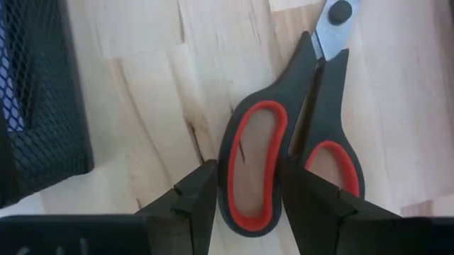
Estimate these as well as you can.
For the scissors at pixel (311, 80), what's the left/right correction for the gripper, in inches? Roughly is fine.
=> 1 inch to the right
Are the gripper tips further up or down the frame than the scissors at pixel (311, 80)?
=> down
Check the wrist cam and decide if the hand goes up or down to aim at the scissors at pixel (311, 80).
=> up
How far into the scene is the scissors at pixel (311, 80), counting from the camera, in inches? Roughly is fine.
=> 4 inches
